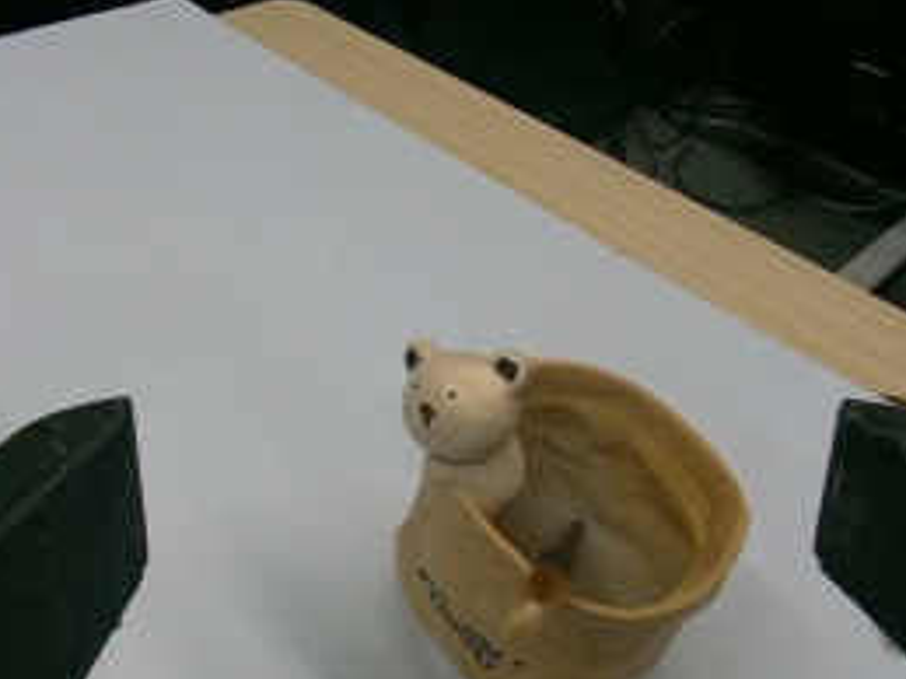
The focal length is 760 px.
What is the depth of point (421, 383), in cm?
17.2
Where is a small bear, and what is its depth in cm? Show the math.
Pixel: (459, 400)
Edges: (409, 423), (513, 430)
Span in pixels = √((513 − 409)² + (430 − 423)²) = 104 px
Actual span ≈ 2.3 cm
Distance = focal length × actual span ÷ span in pixels = 760 × 2.3 ÷ 104 = 16.8 cm
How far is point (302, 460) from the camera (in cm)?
27.7
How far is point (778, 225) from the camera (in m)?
1.541
